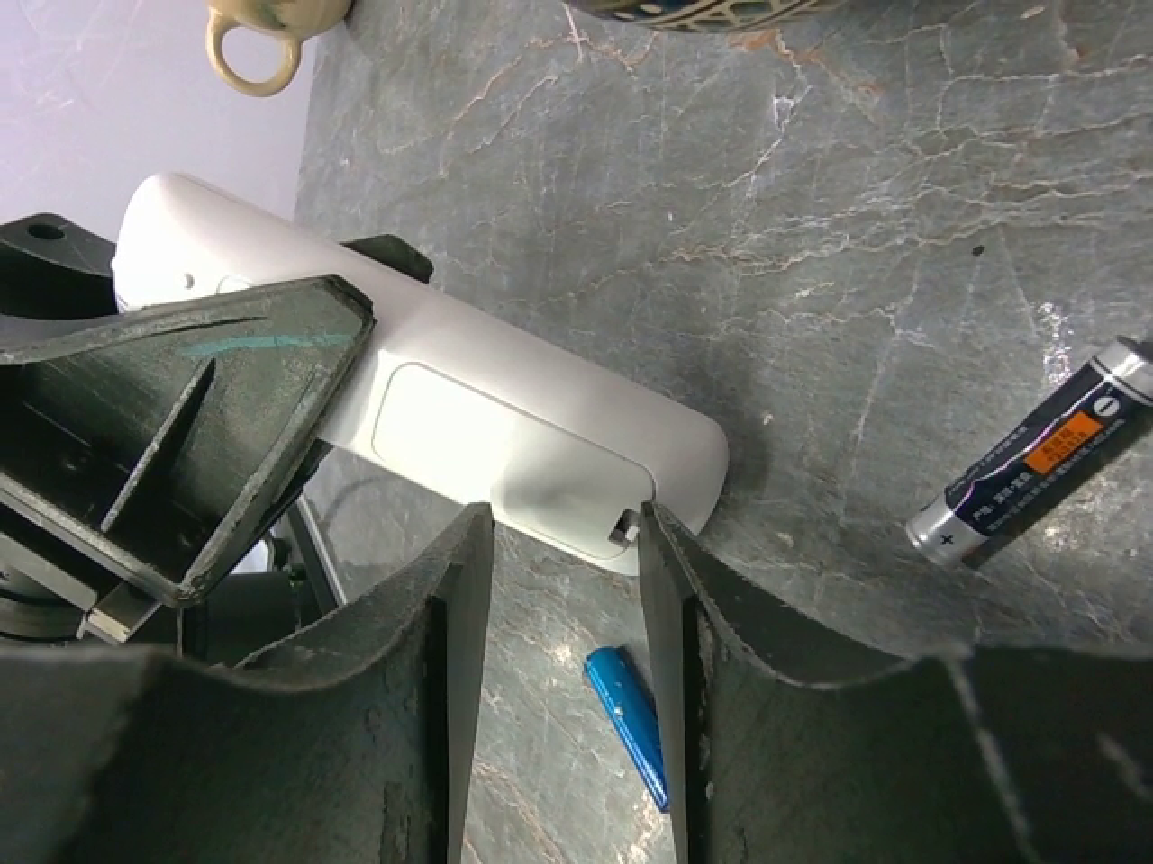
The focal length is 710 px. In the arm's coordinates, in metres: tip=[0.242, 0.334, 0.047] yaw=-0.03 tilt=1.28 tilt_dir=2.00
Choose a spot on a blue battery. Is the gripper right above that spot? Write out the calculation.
Blue battery: at (609, 675)
Where the gripper would land: (568, 519)
Gap right in the image ≈ -0.029 m, ignoring height (the point only appears right of the landing spot because of the viewpoint)
Gap up in the image ≈ -0.040 m
Image right, in the arm's axes = (cos(yaw), sin(yaw)) = (cos(-0.03), sin(-0.03)) = (1.000, -0.030)
Image up, in the arm's axes = (-sin(yaw), cos(yaw)) = (0.030, 1.000)
Move = gap right × image right + gap up × image up = -0.029 × (1.000, -0.030) + (-0.040) × (0.030, 1.000) = (-0.030, -0.039) m
Target = tip + move = (0.242, 0.334) + (-0.030, -0.039) = (0.212, 0.295) m
Distance to move = √((-0.030)² + (-0.039)²) = 0.049 m
Lined up (within 0.02 m)? 0.049 ≥ 0.02, so no
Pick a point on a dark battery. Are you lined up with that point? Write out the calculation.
Dark battery: at (1038, 463)
Where the gripper would land: (568, 519)
Gap right in the image ≈ 0.080 m
Gap up in the image ≈ 0.005 m
Image right, in the arm's axes = (cos(yaw), sin(yaw)) = (cos(-0.03), sin(-0.03)) = (1.000, -0.030)
Image up, in the arm's axes = (-sin(yaw), cos(yaw)) = (0.030, 1.000)
Move = gap right × image right + gap up × image up = 0.080 × (1.000, -0.030) + 0.005 × (0.030, 1.000) = (0.080, 0.003) m
Target = tip + move = (0.242, 0.334) + (0.080, 0.003) = (0.322, 0.337) m
Distance to move = √(0.080² + 0.003²) = 0.080 m
Lined up (within 0.02 m)? 0.080 ≥ 0.02, so no
